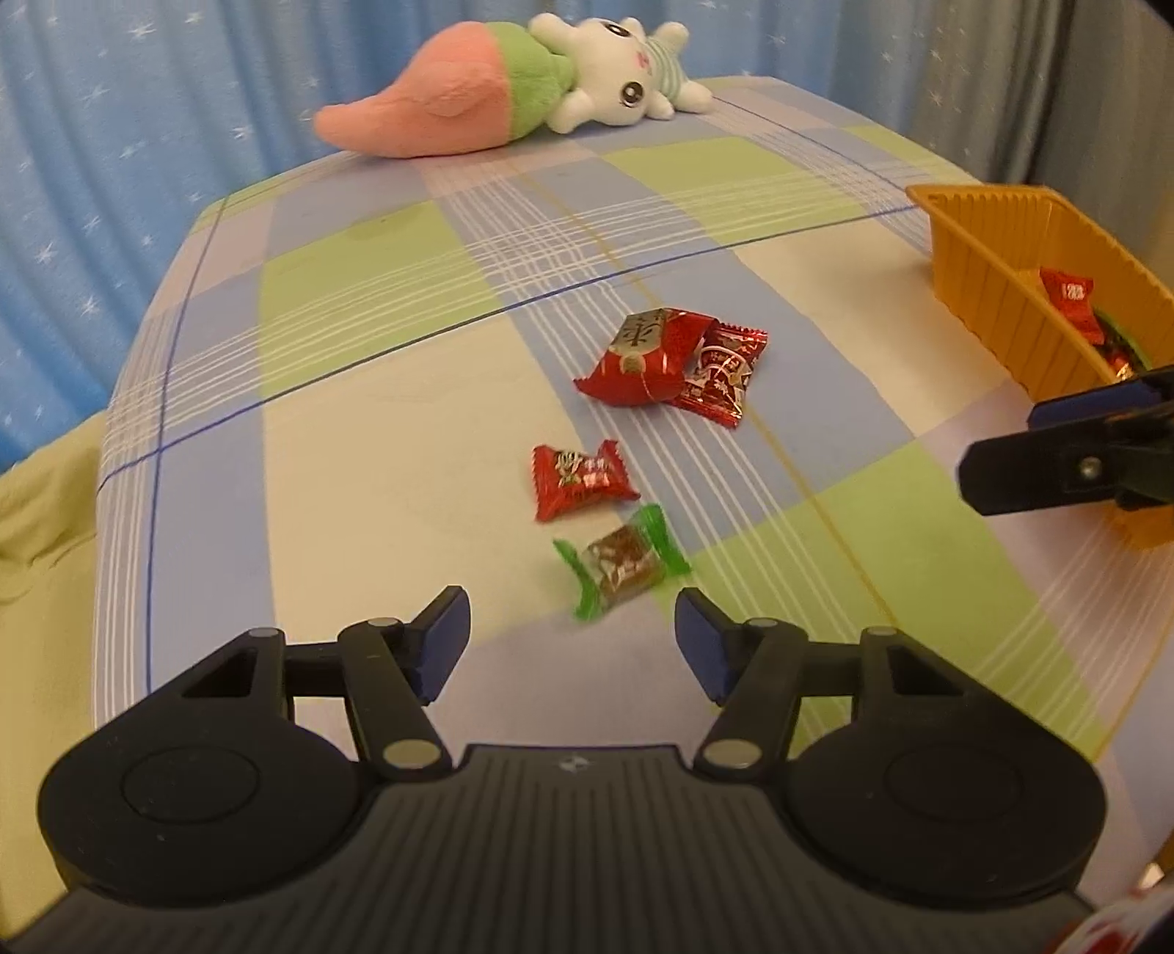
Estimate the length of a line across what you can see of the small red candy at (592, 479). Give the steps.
Actual size ≈ 3.8 cm
Edges: (533, 484), (629, 476)
Apparent size = √((629 - 533)² + (484 - 476)²) = 96 px
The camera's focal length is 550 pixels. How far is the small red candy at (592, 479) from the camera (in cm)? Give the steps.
Depth = focal length × actual size / apparent size = 550 × 3.8 / 96 = 21.8 cm
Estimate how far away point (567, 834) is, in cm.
4.8
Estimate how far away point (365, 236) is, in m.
0.372
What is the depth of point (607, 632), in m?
0.185
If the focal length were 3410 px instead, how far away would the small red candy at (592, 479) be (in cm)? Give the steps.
Depth = focal length × actual size / apparent size = 3410 × 3.8 / 96 = 135.0 cm
